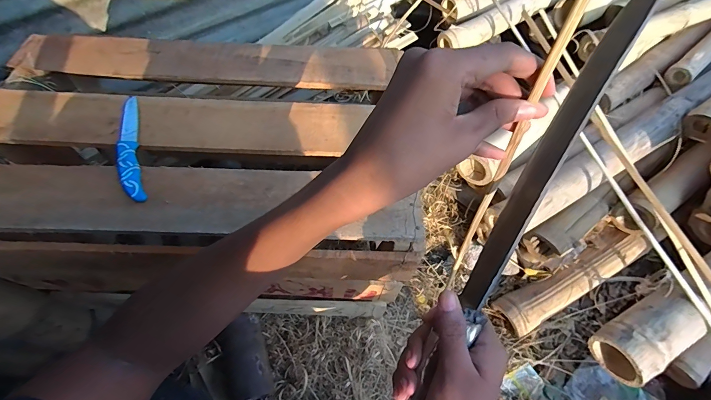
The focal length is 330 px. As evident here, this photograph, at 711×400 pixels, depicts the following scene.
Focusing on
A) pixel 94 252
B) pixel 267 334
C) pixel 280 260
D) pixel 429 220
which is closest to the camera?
pixel 280 260

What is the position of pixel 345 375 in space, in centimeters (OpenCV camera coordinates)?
(-1.8, 33.2, 61.8)

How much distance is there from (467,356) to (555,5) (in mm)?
822

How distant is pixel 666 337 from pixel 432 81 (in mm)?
534

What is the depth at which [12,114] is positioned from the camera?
42.7 cm

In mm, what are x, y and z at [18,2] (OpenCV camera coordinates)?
(-683, -400, 665)

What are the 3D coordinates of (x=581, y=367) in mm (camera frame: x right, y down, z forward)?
(436, 323, 632)

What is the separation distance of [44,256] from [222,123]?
0.255 m

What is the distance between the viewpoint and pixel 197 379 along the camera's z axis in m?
0.618

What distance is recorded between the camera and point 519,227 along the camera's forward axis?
0.243 metres

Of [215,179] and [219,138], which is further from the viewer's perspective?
[219,138]

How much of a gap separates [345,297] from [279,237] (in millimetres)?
346

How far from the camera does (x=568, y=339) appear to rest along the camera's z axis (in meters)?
0.678

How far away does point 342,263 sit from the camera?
37.9 cm

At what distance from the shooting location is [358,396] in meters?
0.608

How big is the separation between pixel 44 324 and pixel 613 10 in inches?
48.52

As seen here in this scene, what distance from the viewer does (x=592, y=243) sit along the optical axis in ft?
2.337

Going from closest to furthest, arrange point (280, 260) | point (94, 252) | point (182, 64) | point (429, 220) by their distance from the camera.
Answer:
point (280, 260) < point (94, 252) < point (182, 64) < point (429, 220)

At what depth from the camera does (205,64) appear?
49.3 centimetres

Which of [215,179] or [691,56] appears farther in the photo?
[691,56]

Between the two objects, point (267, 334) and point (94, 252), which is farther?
point (267, 334)

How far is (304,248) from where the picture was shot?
0.228 meters

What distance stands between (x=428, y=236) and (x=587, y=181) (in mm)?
331
